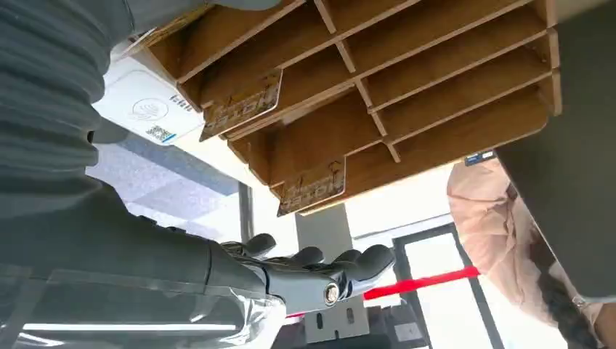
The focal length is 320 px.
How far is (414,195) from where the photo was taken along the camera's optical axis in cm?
258.4

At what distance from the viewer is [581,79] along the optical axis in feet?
0.79

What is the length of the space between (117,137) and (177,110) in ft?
4.58

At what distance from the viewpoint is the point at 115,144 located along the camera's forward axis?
149.7 cm

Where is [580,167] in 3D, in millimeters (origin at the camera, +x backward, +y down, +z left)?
(-201, -6, -176)

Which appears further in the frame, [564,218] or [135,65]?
[135,65]

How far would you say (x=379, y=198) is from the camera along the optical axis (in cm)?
249.8

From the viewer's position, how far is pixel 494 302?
2.79m

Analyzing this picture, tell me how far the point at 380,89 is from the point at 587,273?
0.15 meters

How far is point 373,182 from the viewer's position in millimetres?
240

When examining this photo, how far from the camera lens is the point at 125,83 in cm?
25.8

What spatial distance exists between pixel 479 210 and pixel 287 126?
0.70 metres

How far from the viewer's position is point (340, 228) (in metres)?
1.14

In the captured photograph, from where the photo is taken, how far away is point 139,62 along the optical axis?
244 millimetres

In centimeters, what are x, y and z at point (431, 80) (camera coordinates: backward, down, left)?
(-18.9, -5.8, -7.5)

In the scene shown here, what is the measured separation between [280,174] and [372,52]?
0.378 feet

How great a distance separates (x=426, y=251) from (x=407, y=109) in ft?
11.47

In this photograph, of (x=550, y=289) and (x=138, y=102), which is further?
(x=550, y=289)

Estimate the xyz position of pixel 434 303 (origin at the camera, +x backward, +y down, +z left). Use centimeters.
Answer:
(-301.2, 121.9, -121.0)

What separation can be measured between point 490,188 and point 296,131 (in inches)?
26.30

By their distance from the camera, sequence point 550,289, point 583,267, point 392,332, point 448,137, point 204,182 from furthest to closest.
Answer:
point 204,182 > point 392,332 > point 550,289 > point 448,137 > point 583,267

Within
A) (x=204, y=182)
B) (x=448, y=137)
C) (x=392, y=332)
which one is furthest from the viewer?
(x=204, y=182)

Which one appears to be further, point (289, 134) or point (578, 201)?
point (289, 134)
